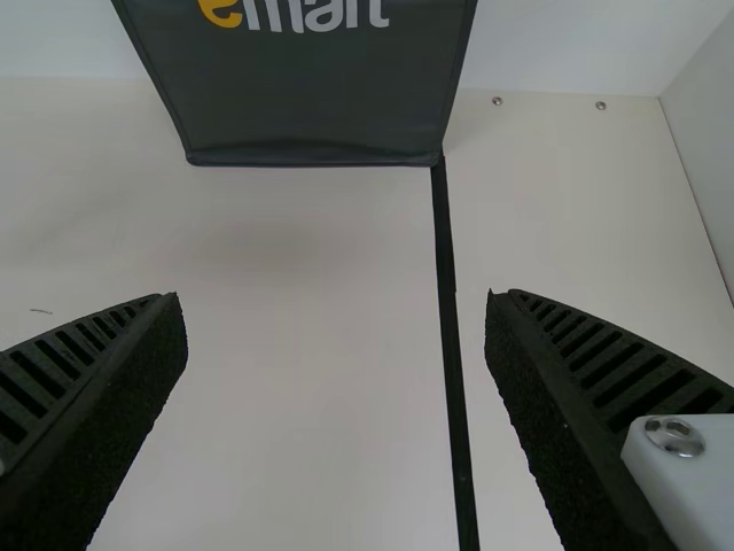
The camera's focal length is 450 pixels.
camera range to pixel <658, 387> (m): 0.08
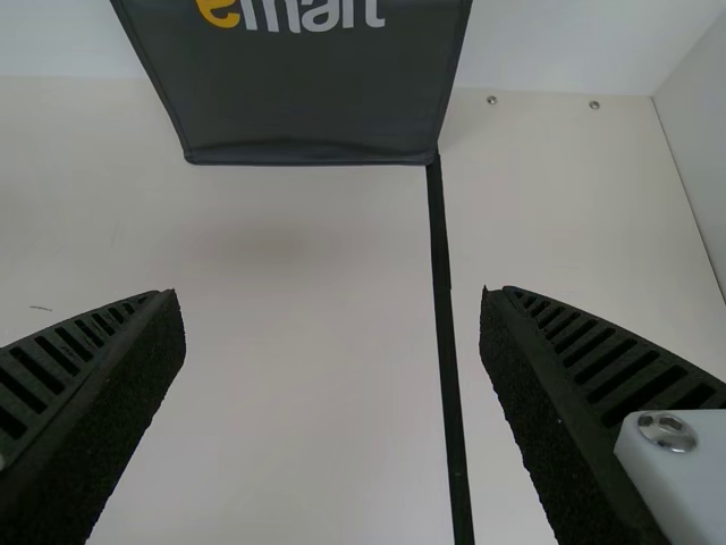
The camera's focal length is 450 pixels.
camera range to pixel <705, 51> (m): 0.52
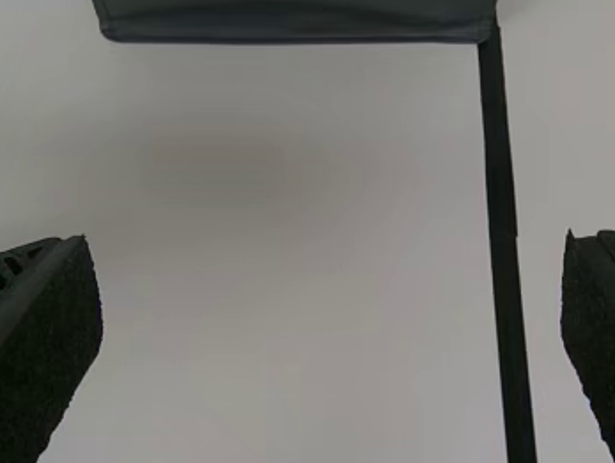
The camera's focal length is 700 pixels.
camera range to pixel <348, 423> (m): 0.42
